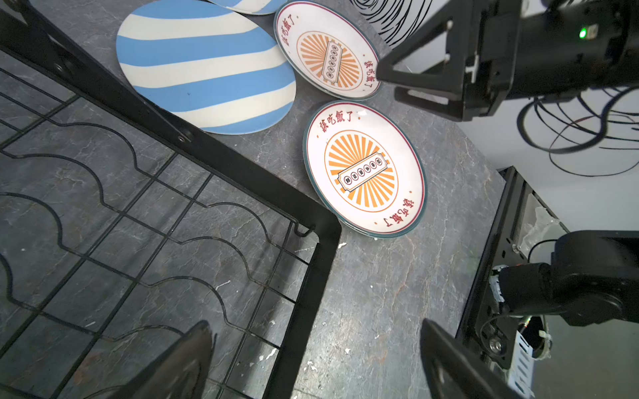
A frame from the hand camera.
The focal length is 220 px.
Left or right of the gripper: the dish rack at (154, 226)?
left

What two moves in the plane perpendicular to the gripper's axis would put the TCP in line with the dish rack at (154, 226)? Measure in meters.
0.145 m to the left / 0.020 m down

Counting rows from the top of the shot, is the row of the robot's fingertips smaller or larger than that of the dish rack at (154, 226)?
larger

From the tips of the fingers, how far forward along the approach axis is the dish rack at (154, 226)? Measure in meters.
approximately 0.105 m

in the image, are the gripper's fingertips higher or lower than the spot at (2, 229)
lower

